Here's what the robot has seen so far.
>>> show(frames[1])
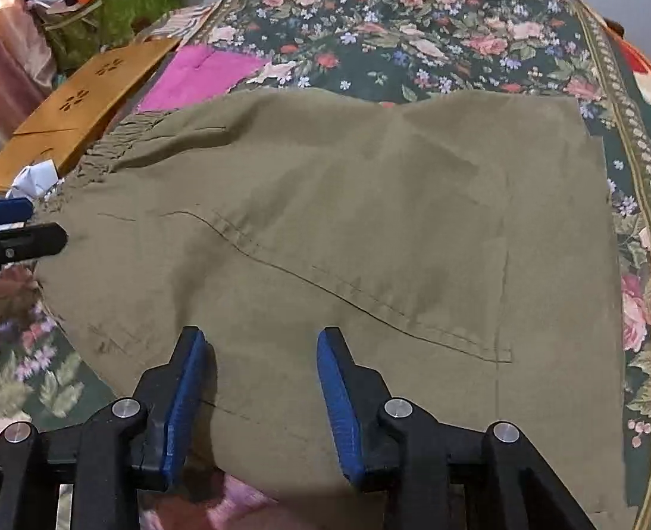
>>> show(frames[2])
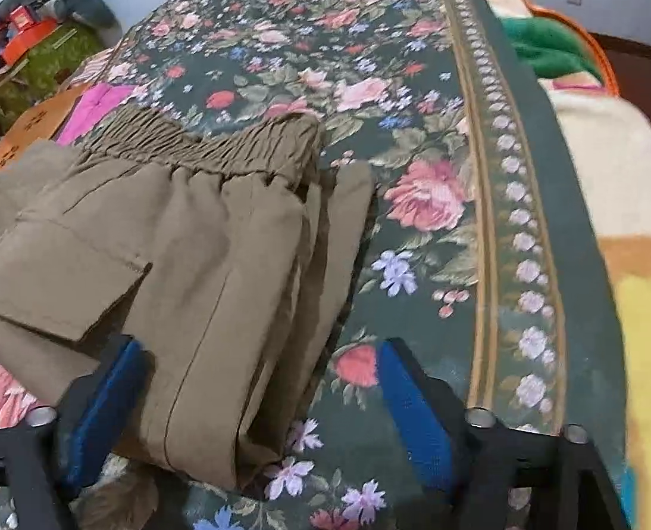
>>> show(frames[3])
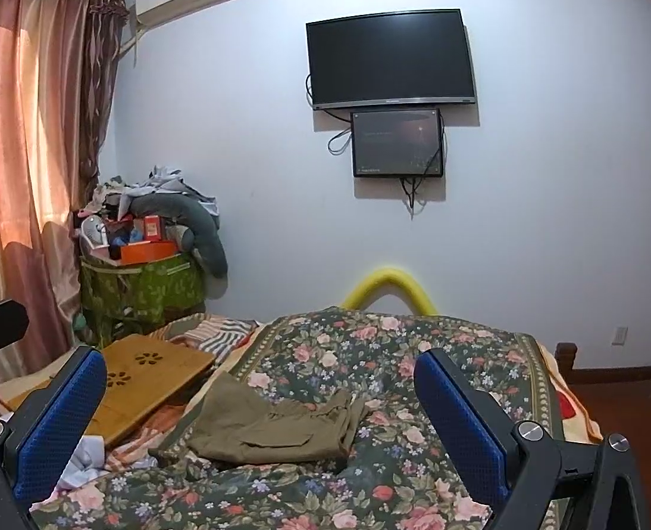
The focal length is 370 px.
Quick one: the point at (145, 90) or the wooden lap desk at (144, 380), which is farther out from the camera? The point at (145, 90).
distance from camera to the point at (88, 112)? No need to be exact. 1.70 meters.
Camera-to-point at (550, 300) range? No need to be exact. 1.49 meters.
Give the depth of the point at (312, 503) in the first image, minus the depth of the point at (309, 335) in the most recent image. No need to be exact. -0.86 meters.
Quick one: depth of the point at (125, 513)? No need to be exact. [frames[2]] 0.08 meters.
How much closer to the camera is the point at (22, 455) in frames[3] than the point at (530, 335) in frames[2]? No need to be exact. 0.07 meters.
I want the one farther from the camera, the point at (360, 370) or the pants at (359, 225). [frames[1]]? The pants at (359, 225).
